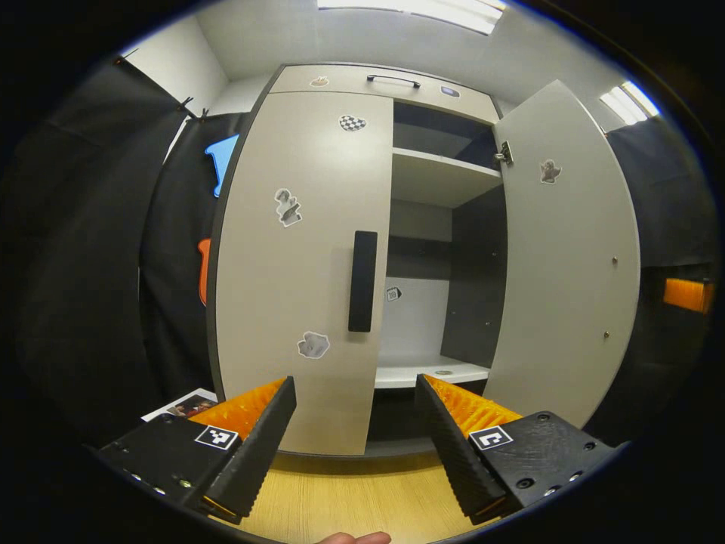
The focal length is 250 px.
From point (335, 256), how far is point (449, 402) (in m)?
0.257

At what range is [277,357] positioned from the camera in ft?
1.034

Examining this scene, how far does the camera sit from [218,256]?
0.303 meters

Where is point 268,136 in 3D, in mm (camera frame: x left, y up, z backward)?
(152, 250, -312)

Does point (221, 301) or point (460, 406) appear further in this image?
point (221, 301)

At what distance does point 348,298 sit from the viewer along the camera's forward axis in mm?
328

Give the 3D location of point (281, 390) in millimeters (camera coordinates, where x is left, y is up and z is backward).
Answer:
(49, -80, -123)

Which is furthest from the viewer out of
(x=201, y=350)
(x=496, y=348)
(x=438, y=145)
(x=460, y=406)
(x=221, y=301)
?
(x=201, y=350)

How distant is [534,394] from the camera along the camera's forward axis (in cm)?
25.1

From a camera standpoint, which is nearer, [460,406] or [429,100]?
[460,406]

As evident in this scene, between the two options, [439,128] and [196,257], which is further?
[196,257]

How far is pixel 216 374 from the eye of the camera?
298 mm

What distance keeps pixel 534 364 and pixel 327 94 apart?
626mm

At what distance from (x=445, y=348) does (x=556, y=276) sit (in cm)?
45.6

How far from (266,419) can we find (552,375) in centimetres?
35.0

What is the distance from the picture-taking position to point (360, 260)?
0.299m

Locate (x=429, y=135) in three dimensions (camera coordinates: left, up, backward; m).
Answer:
(-0.162, 0.377, -0.485)

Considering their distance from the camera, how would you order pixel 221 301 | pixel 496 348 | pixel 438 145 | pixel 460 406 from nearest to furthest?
1. pixel 460 406
2. pixel 221 301
3. pixel 496 348
4. pixel 438 145

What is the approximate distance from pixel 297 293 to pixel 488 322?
0.380 meters

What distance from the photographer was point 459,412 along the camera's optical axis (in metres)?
0.093

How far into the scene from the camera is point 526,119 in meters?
0.263

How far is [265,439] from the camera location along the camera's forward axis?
7.8 centimetres

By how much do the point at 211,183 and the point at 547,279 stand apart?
997 mm
